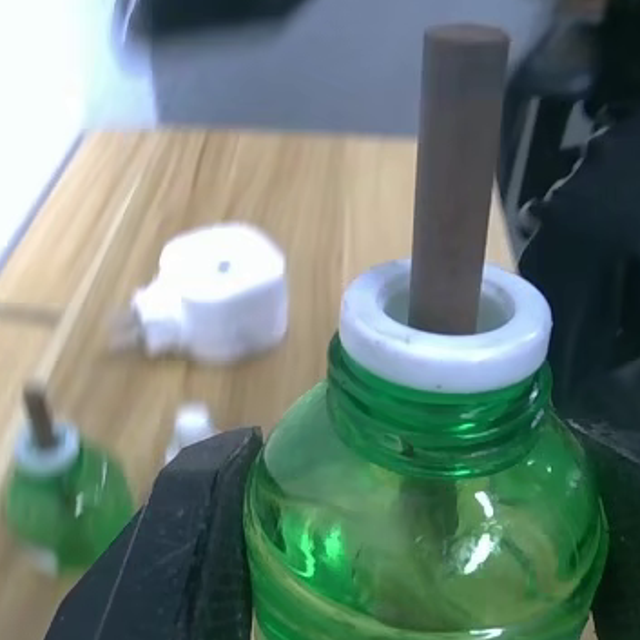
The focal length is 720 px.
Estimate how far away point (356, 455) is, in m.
0.076
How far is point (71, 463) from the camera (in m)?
0.244
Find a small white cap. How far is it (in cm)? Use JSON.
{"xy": [486, 361], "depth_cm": 6.6}
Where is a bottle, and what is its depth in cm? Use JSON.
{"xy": [425, 517], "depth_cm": 7.3}
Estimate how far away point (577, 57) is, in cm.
80.3
